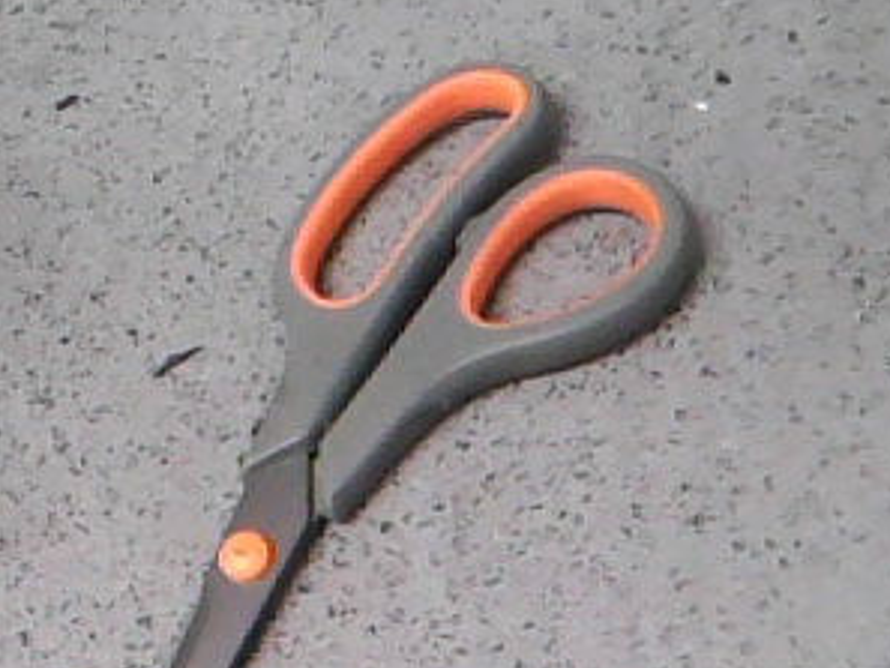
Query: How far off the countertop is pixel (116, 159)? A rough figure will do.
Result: It's 0 inches up.
